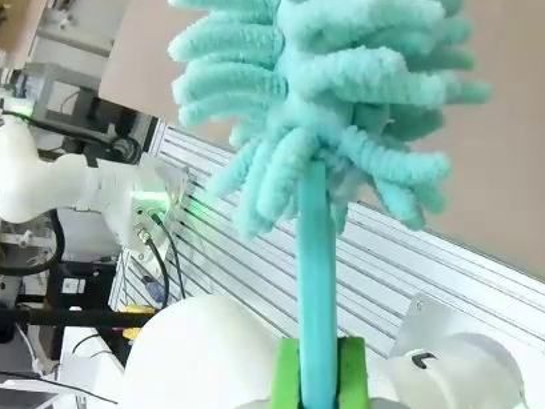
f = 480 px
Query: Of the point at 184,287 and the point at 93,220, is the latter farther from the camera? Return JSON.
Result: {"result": true}
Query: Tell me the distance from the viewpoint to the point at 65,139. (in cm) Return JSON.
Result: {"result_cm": 253.5}
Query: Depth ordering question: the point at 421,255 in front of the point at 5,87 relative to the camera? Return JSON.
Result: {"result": true}
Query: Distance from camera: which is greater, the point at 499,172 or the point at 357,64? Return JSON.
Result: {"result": "point at 499,172"}
